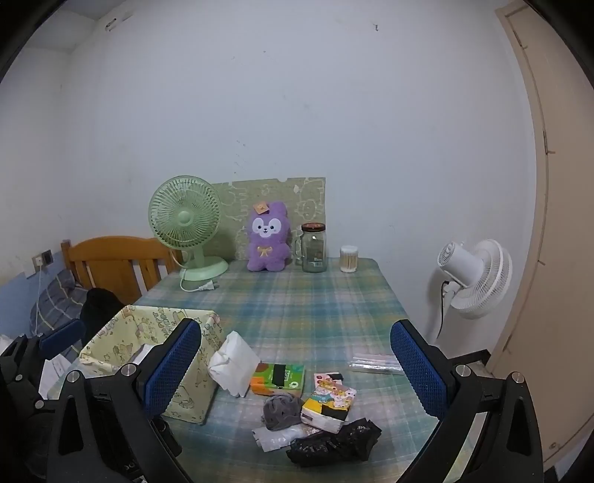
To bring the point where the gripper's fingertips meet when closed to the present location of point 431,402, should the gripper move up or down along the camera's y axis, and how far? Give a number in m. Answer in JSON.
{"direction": "down", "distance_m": 0.018}

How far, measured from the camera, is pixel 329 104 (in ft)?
2.054

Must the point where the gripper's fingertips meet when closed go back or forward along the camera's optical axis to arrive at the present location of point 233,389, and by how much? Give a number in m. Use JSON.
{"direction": "forward", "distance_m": 0.141}

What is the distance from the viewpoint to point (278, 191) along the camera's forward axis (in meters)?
0.739

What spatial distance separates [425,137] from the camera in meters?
0.634

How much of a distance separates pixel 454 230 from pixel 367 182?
40.7 cm

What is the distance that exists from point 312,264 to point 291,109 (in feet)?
1.671

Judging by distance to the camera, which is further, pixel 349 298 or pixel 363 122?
pixel 363 122

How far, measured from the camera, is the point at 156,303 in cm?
53.5

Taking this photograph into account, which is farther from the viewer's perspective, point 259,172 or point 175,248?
point 259,172

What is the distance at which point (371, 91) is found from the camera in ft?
1.955

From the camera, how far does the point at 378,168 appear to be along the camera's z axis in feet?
2.257

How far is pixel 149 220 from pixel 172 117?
1.425ft

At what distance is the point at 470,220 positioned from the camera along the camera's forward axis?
712mm

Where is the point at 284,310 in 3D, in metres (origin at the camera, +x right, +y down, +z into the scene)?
(-0.023, 0.124, 0.508)

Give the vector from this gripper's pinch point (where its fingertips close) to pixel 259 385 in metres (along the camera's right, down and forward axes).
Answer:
(-0.050, 0.144, 0.150)

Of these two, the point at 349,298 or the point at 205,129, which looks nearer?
the point at 349,298

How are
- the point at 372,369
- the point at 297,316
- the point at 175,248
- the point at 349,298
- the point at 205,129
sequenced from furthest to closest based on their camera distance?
the point at 205,129
the point at 175,248
the point at 349,298
the point at 297,316
the point at 372,369

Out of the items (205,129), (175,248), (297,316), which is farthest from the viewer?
(205,129)

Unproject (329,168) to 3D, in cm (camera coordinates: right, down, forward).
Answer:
(11.0, -28.3, 70.1)

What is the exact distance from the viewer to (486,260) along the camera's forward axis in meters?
0.560

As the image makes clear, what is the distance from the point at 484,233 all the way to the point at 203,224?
3.494 feet

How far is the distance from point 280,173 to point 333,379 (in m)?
0.620

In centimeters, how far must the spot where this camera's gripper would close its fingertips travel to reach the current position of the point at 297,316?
36.5

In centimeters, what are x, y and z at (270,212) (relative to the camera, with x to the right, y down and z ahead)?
(-7.9, -13.7, 71.8)

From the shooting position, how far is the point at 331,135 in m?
0.662

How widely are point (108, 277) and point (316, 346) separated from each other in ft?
3.608
